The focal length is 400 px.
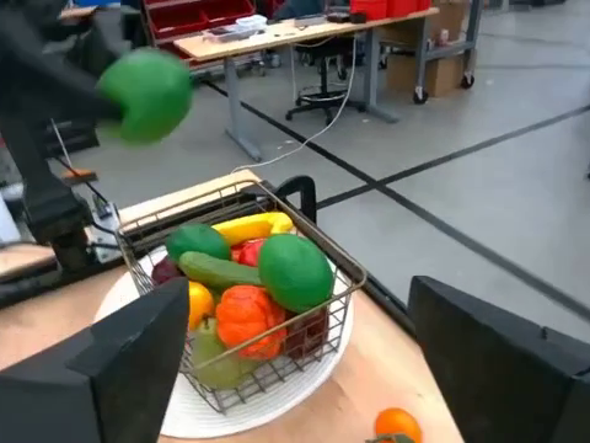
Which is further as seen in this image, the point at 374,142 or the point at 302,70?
the point at 302,70

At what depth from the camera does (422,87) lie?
11.247ft

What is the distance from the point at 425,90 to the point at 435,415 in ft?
11.388

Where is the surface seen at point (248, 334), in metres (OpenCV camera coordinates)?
(-0.046, 0.109, 0.381)

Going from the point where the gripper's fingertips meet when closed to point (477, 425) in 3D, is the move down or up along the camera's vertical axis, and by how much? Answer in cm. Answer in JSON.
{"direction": "down", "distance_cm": 2.1}

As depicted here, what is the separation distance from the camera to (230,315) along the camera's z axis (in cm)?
38.8

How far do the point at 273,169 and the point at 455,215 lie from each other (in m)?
1.171

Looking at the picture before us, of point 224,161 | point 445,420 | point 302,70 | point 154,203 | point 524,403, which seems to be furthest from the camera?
point 302,70

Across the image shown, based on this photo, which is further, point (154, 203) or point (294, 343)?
point (154, 203)

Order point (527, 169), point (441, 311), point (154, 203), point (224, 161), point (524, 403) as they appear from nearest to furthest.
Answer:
point (524, 403)
point (441, 311)
point (154, 203)
point (527, 169)
point (224, 161)

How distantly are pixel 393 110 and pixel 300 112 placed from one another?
77.9 centimetres

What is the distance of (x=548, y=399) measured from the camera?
0.211ft

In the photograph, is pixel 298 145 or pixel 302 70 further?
pixel 302 70

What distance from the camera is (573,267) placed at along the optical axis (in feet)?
5.819

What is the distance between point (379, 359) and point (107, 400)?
0.459 m

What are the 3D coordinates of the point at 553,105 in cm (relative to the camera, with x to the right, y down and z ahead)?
(195.9, -88.6, 319.7)

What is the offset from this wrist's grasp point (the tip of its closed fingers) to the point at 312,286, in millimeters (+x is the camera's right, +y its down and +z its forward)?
(16, 43, 279)

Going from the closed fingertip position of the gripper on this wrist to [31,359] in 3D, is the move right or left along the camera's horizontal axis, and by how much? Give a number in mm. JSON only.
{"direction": "left", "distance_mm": 43}

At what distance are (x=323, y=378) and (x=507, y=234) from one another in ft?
5.931

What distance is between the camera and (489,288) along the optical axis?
1705mm

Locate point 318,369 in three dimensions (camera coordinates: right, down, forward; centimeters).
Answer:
(2.7, 17.4, 46.9)

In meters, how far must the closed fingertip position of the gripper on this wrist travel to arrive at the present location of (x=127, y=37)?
0.257

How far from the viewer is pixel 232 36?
100.80 inches

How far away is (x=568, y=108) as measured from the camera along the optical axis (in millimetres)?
3132

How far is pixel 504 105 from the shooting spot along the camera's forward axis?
328.2 cm

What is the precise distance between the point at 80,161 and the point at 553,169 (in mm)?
3276

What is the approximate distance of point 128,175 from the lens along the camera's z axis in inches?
109.15
